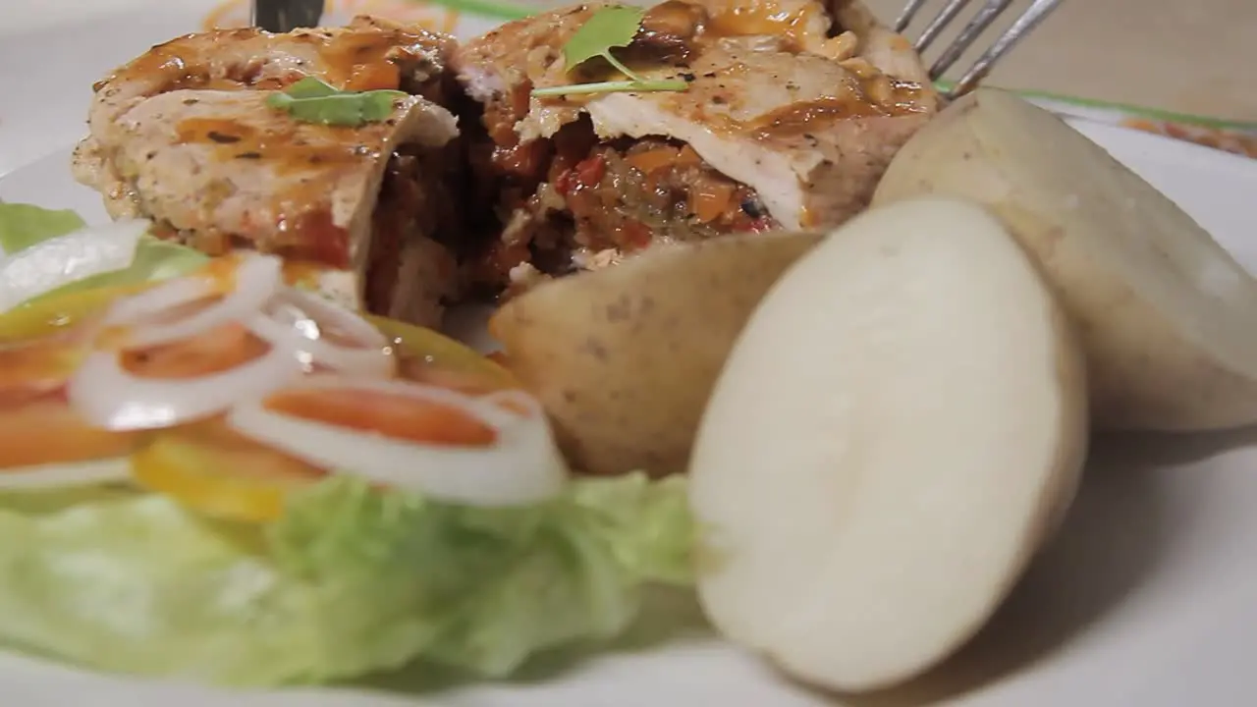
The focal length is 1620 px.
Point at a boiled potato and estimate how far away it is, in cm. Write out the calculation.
Location: (887, 448)
Endpoints: (792, 675), (984, 214)
Apparent size = √((984 - 792)² + (675 - 214)²) = 499 px
Actual size ≈ 7.0 cm
Distance from the camera = focal length · actual size / apparent size = 1620 · 7.0 / 499 = 22.7 cm
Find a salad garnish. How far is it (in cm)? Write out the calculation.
Location: (333, 103)
Endpoints: (267, 99), (394, 107)
Apparent size = √((394 - 267)² + (107 - 99)²) = 127 px
Actual size ≈ 2.5 cm
Distance from the camera = focal length · actual size / apparent size = 1620 · 2.5 / 127 = 31.9 cm
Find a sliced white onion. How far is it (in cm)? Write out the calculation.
Location: (418, 462)
Endpoints: (228, 416), (565, 469)
Apparent size = √((565 - 228)² + (469 - 416)²) = 341 px
Actual size ≈ 5.0 cm
Distance from the camera = focal length · actual size / apparent size = 1620 · 5.0 / 341 = 23.8 cm
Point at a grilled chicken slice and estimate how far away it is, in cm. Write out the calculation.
Location: (286, 162)
Endpoints: (93, 102), (452, 200)
Apparent size = √((452 - 93)² + (200 - 102)²) = 372 px
Actual size ≈ 7.5 cm
Distance from the camera = focal length · actual size / apparent size = 1620 · 7.5 / 372 = 32.7 cm
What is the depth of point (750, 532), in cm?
23.6
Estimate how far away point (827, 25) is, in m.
0.35
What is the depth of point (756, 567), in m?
0.23
